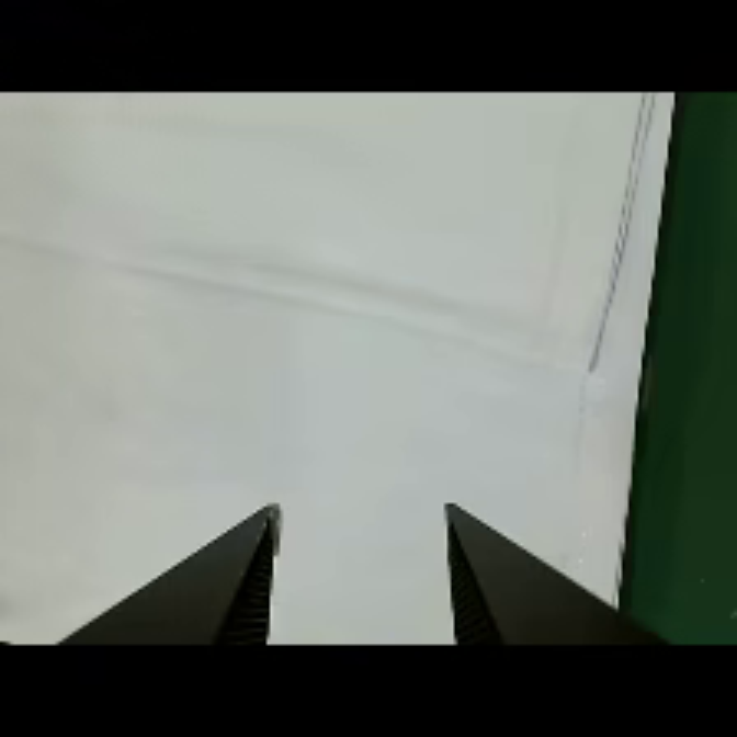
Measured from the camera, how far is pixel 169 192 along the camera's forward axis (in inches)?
13.00

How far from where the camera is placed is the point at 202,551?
0.460 ft

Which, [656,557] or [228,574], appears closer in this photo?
[228,574]

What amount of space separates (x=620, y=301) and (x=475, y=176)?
0.075 m

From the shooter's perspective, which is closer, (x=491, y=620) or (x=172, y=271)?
(x=491, y=620)

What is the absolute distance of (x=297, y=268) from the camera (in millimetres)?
324

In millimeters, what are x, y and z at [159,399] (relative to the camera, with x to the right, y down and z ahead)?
(-75, -5, 352)

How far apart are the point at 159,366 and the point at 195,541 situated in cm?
8.6

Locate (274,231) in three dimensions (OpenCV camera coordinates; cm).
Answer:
(-1.9, -7.6, 32.3)

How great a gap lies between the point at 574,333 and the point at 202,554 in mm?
212

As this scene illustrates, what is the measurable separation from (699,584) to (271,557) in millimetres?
217

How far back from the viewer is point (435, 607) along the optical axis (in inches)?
13.32

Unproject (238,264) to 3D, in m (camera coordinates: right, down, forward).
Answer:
(-0.036, -0.063, 0.330)

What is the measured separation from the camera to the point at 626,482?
307 mm

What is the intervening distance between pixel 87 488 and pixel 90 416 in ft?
0.122

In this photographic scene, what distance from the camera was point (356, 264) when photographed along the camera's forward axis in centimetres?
31.6

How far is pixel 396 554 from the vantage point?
1.110 ft

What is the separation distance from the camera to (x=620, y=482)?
30.7 centimetres

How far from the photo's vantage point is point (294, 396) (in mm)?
335

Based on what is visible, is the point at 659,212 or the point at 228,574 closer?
the point at 228,574

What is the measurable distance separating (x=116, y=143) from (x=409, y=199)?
132 millimetres
